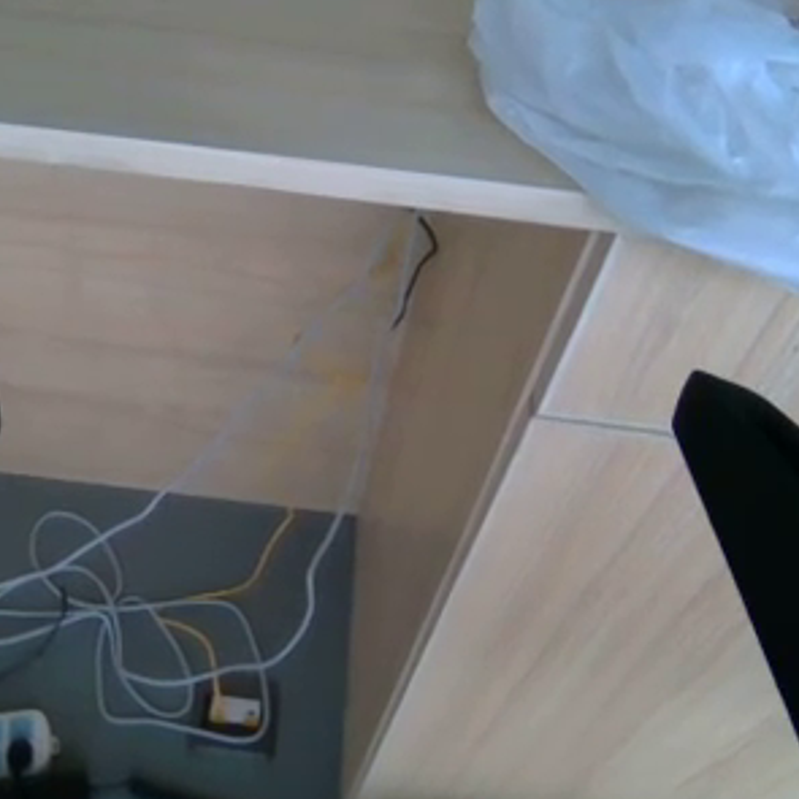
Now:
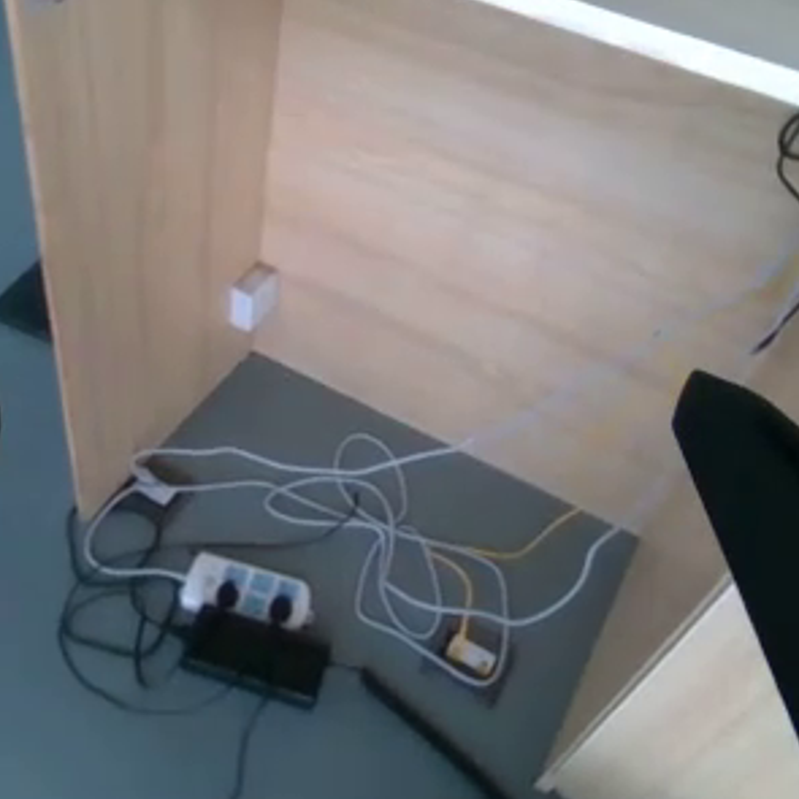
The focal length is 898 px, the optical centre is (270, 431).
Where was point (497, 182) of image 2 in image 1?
[82, 228]
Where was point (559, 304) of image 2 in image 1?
[197, 330]
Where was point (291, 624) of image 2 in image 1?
[35, 766]
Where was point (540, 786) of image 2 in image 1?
out of view
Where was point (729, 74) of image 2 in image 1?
[201, 176]
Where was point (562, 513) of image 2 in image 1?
[280, 521]
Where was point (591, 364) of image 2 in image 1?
[252, 377]
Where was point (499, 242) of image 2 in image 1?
[111, 286]
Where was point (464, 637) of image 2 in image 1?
[222, 696]
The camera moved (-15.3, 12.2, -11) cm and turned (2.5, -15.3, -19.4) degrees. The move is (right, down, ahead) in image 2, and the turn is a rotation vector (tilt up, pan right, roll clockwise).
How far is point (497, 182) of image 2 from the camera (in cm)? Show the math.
Match in image 1: (82, 228)
Lens distortion: small
Without the rotation = (82, 228) rotated by (-2.5, 15.3, 19.4) degrees = (390, 260)
Disparity in x = 390 - 497 = -107 px
Pixels from centre = 390 - 270 = 120 px
Depth = (focal length · move right - pixels from centre · move ahead) / disparity = (898 · (-15.3) - 120 · (-11)) / (-107) = (-13739.4 - (-1320)) / (-107) = -12419.4 / (-107) = 116.1 cm
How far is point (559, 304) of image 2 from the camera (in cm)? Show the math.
Match in image 1: (197, 330)
Lens distortion: small
Without the rotation = (197, 330) rotated by (-2.5, 15.3, 19.4) degrees = (466, 390)
Disparity in x = 466 - 559 = -93 px
Pixels from centre = 466 - 270 = 196 px
Depth = (focal length · move right - pixels from centre · move ahead) / disparity = (898 · (-15.3) - 196 · (-11)) / (-93) = (-13739.4 - (-2156)) / (-93) = -11583.4 / (-93) = 124.6 cm
